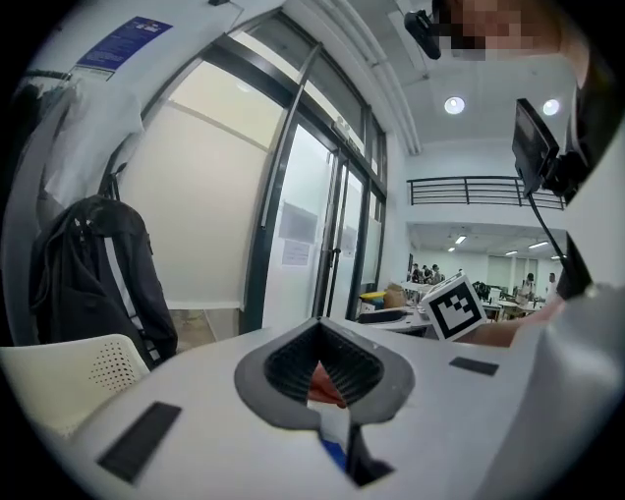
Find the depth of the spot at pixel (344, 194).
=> approx. 1.70 meters
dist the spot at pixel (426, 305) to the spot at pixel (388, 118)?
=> approx. 4.27 meters
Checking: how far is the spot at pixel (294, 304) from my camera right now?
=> approx. 1.35 meters
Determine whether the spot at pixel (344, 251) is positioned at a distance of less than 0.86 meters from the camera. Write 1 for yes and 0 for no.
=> 0
